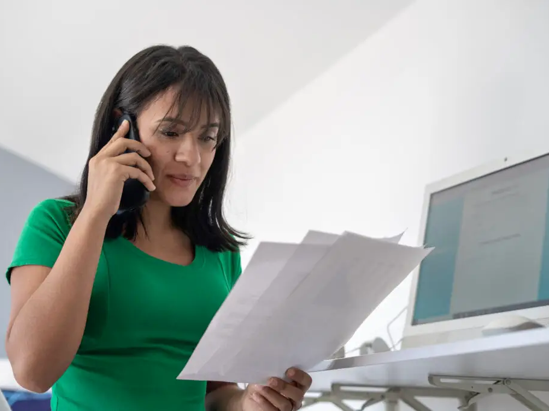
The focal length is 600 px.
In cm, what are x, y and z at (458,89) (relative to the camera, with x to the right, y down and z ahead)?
(53, -34, 173)

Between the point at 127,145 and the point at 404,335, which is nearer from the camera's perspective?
the point at 127,145

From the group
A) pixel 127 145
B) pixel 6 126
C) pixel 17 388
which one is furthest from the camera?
pixel 6 126

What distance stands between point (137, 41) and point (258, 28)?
526 mm

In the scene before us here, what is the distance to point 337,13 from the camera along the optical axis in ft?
7.13

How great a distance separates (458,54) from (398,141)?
1.06 feet

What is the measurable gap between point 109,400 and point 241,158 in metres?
2.26

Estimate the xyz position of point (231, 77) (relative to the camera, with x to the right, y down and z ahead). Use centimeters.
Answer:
(-19, -57, 266)

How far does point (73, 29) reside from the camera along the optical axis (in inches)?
93.1

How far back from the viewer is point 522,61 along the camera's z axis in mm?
1536

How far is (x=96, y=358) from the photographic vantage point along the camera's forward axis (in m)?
0.87

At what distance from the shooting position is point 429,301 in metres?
1.27

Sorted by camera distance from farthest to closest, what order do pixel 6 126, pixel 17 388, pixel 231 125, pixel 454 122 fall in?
pixel 6 126
pixel 17 388
pixel 454 122
pixel 231 125

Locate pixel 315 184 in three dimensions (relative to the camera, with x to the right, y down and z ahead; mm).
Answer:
(161, -83, 2340)

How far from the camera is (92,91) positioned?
276 cm

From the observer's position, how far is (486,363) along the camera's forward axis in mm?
740

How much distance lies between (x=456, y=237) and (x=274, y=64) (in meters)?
1.49

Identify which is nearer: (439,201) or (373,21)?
(439,201)

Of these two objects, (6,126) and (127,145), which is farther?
(6,126)

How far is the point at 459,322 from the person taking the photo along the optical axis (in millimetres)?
1162

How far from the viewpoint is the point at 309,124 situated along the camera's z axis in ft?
8.28

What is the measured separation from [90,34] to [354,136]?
3.74 feet

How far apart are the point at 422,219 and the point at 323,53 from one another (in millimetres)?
1208
